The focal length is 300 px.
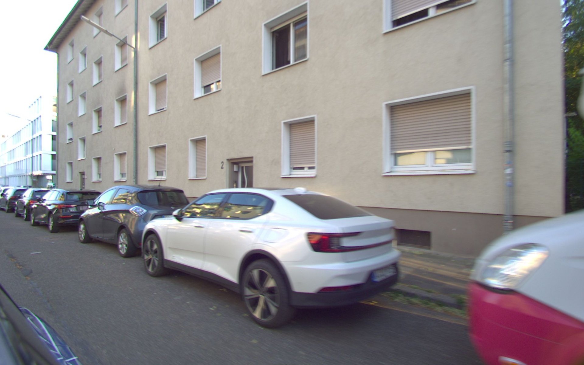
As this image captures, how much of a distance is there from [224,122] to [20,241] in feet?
21.9

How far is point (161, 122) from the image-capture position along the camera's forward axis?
45.1 ft

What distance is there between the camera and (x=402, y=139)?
677cm

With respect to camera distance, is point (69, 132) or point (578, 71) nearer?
point (578, 71)

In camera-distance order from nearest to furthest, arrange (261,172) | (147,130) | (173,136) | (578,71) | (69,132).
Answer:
(578,71) < (261,172) < (173,136) < (147,130) < (69,132)

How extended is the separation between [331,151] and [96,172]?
1899 centimetres

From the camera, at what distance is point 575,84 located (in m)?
2.68

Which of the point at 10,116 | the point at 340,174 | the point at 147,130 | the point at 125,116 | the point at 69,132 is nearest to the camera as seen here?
the point at 340,174

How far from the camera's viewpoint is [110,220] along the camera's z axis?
6.67 meters

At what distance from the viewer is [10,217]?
14.9 metres

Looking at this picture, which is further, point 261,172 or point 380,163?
point 261,172

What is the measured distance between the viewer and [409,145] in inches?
263

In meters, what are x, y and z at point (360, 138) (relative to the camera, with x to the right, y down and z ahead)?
(1.72, -0.99, 7.15)

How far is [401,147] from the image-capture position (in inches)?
269

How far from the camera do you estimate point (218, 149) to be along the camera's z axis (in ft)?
35.5

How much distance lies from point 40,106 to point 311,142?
6700 centimetres

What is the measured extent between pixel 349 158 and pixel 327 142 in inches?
29.5

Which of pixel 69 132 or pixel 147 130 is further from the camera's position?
pixel 69 132

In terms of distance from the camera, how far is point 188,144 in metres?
12.3

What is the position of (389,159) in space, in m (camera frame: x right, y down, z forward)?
(2.38, -0.49, 7.06)

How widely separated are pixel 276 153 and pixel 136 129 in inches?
399

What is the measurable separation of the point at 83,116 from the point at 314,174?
21.0 m

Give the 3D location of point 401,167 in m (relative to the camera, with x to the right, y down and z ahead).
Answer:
(2.57, -0.32, 6.85)
